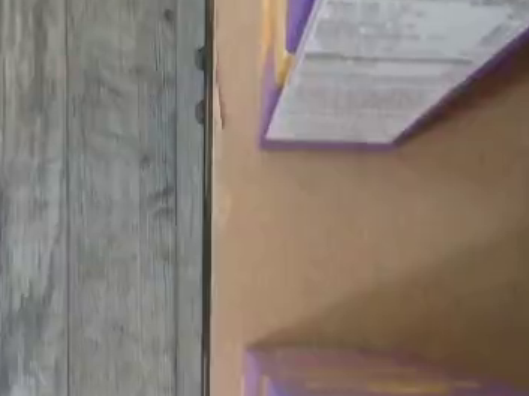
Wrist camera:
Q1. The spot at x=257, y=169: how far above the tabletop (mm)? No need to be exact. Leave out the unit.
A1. 0

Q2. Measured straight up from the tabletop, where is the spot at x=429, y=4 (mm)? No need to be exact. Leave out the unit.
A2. 164

